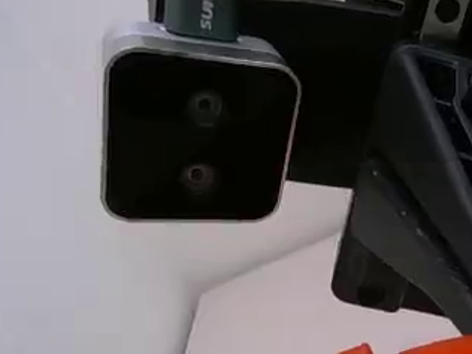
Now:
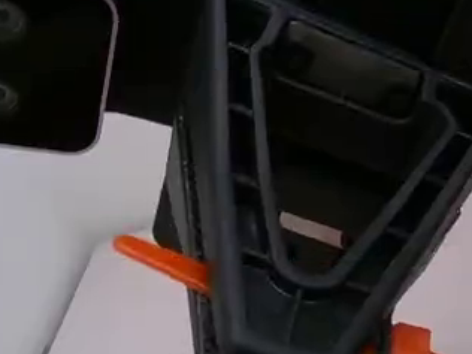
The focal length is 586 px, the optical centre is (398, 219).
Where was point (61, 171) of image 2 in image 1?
[166, 229]
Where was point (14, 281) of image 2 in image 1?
[139, 331]
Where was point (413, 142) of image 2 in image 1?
moved
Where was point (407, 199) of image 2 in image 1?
moved
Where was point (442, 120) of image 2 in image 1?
moved
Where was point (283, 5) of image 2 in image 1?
moved
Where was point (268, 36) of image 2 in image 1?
moved
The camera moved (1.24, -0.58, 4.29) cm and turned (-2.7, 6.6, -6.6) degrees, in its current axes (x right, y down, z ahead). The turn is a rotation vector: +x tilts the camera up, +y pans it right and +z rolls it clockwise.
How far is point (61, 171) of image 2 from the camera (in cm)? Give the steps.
In image 1: (166, 229)
Lens distortion: small
Corrected for the turn = (166, 229) rotated by (2.7, -6.6, 6.6) degrees = (86, 169)
Shift in x = 86 - 61 = 25 px
Pixels from centre = 86 - 398 = -312 px
Depth = (focal length * move right - pixels from centre * move ahead) / shift = (586 * 1.24 - (-312) * 4.29) / 25 = (726.64 - (-1338.48)) / 25 = 2065.12 / 25 = 82.6 cm
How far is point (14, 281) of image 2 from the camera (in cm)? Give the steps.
In image 1: (139, 331)
Lens distortion: too large to triangulate
Depth ~ 65.8 cm
